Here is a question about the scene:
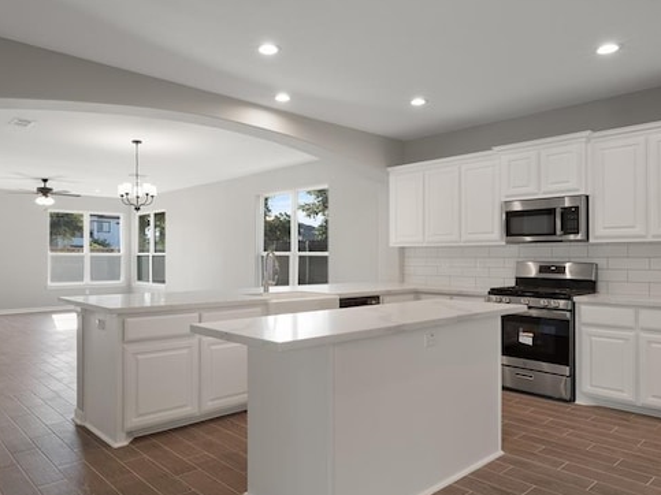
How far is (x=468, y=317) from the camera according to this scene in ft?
9.12

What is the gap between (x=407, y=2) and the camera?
2825 mm

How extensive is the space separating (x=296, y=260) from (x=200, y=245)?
2.80m

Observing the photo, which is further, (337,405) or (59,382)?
(59,382)

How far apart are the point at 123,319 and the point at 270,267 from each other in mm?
1505

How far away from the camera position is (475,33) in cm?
324

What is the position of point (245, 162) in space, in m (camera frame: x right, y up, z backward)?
(-1.29, 1.29, -7.46)

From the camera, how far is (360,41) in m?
3.32

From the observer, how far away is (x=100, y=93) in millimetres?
3575

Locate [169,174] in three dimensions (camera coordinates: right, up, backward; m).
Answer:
(-2.83, 1.28, -8.53)

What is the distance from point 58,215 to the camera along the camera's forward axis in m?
10.9

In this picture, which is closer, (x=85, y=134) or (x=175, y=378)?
(x=175, y=378)

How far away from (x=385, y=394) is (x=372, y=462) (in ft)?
1.02

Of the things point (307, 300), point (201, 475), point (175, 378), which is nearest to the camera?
point (201, 475)

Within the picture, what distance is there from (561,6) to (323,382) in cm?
249

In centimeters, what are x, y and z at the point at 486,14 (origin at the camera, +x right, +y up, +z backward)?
(91, 136, -298)

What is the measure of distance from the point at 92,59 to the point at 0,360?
4.04 m

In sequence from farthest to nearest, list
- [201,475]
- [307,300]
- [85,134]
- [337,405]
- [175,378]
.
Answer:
[85,134] > [307,300] > [175,378] > [201,475] > [337,405]

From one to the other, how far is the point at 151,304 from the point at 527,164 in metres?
3.56

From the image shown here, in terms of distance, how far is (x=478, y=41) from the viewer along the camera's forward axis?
11.0 ft

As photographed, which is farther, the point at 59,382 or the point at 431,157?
the point at 431,157

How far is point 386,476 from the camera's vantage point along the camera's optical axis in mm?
2327

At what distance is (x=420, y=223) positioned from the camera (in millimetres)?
5619
